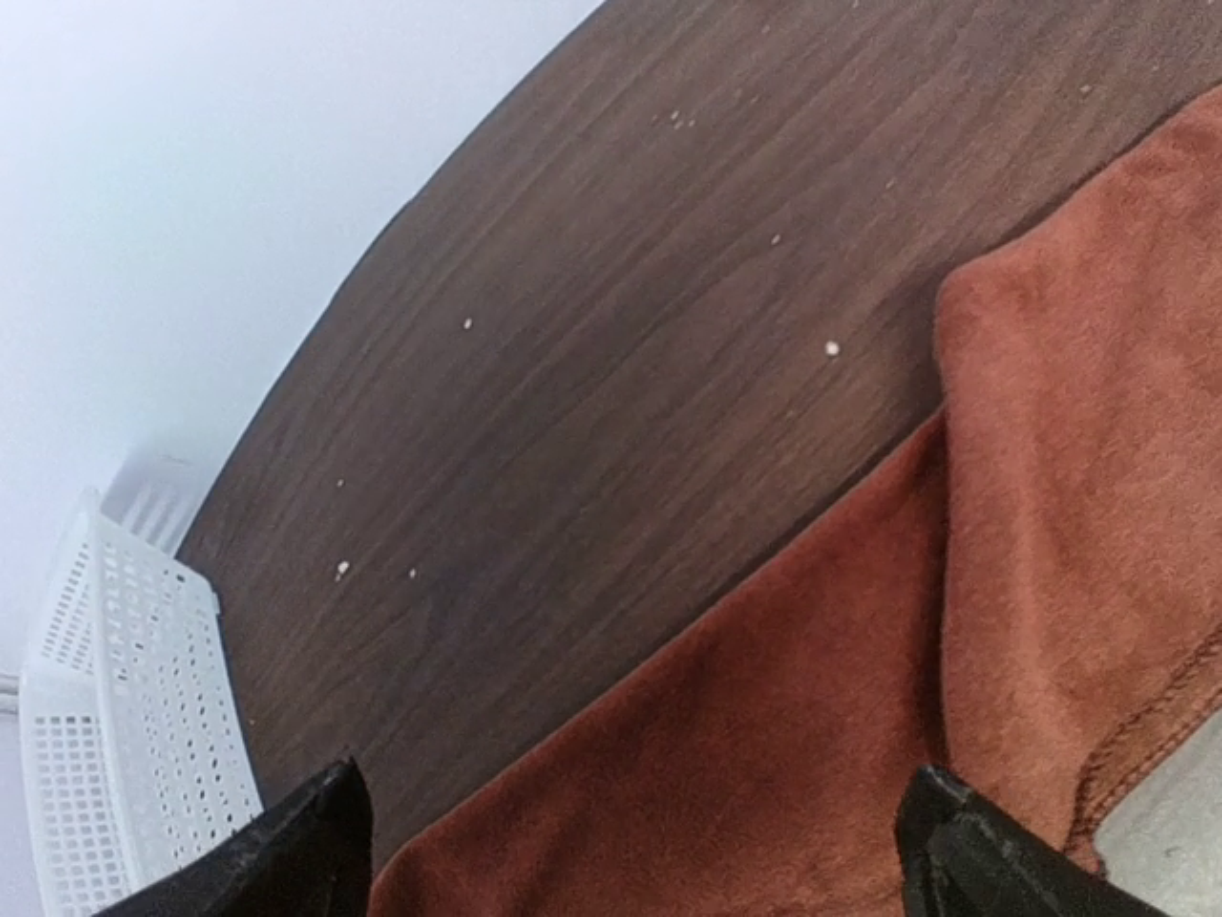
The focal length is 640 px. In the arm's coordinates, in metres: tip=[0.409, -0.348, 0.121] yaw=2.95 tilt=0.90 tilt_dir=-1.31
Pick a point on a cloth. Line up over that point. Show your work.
Cloth: at (999, 616)
Spot straight below the gripper: (794, 760)
Gap right in the image ≈ 0.062 m
Gap up in the image ≈ 0.037 m
Image right, in the arm's axes = (cos(yaw), sin(yaw)) = (cos(2.95), sin(2.95)) = (-0.982, 0.190)
Image up, in the arm's axes = (-sin(yaw), cos(yaw)) = (-0.190, -0.982)
Move = gap right × image right + gap up × image up = 0.062 × (-0.982, 0.190) + 0.037 × (-0.190, -0.982) = (-0.068, -0.025) m
New position = tip + move = (0.409, -0.348) + (-0.068, -0.025) = (0.341, -0.373) m
Distance to move = √((-0.068)² + (-0.025)²) = 0.072 m
Lined up before the move (within 0.02 m)? 0.072 ≥ 0.02, so no
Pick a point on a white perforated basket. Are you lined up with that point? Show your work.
White perforated basket: at (134, 753)
Spot straight below the gripper: (794, 760)
Gap right in the image ≈ -0.273 m
Gap up in the image ≈ -0.027 m
Image right, in the arm's axes = (cos(yaw), sin(yaw)) = (cos(2.95), sin(2.95)) = (-0.982, 0.190)
Image up, in the arm's axes = (-sin(yaw), cos(yaw)) = (-0.190, -0.982)
Move = gap right × image right + gap up × image up = -0.273 × (-0.982, 0.190) + (-0.027) × (-0.190, -0.982) = (0.273, -0.025) m
New position = tip + move = (0.409, -0.348) + (0.273, -0.025) = (0.682, -0.373) m
Distance to move = √(0.273² + (-0.025)²) = 0.274 m
Lined up (within 0.02 m)? 0.274 ≥ 0.02, so no
